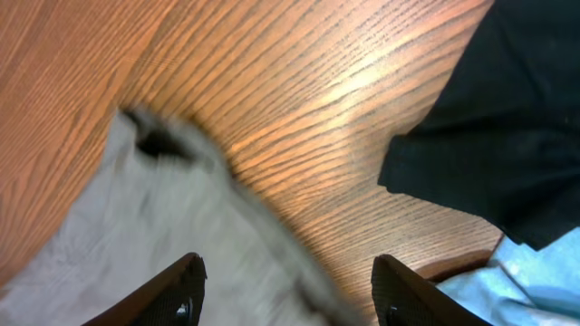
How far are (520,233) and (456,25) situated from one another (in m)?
0.126

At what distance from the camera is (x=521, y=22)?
6.17 inches

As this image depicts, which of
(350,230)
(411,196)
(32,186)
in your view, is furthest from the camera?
(32,186)

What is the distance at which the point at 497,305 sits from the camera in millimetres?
195

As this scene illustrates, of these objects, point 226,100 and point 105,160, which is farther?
point 105,160

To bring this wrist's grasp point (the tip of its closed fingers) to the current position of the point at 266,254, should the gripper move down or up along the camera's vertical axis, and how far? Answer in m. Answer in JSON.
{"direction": "down", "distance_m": 0.046}

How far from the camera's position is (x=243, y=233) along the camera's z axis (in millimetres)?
264

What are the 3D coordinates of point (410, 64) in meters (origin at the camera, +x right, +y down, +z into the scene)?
(0.078, -0.061, 0.184)

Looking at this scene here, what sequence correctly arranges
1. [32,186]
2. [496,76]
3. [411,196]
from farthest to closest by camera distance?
[32,186], [411,196], [496,76]

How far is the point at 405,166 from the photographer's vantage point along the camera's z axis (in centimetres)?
19.6

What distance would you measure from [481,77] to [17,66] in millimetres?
443

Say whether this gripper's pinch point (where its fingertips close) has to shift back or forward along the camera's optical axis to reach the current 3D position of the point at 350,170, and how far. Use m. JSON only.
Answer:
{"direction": "forward", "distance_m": 0.123}

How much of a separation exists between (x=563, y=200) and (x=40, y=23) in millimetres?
447

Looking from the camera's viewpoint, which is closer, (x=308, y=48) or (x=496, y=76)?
(x=496, y=76)

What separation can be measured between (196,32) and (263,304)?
0.241 metres

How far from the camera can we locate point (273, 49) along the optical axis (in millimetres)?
214

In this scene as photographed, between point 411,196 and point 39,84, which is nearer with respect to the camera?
point 411,196

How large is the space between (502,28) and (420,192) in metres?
0.106

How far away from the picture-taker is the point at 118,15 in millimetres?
255

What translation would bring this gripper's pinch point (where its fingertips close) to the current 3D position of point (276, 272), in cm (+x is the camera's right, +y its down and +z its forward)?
(-0.9, 6.2, 16.3)

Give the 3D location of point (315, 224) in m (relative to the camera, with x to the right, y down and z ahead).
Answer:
(0.023, 0.051, 0.241)

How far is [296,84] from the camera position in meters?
0.215

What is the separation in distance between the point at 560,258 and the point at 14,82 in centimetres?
52.8

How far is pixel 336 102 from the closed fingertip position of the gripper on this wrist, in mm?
141

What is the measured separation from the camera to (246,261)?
10.58 inches

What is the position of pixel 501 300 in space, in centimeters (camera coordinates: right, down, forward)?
(14.4, 9.3, 19.5)

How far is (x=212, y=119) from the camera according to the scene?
0.250 meters
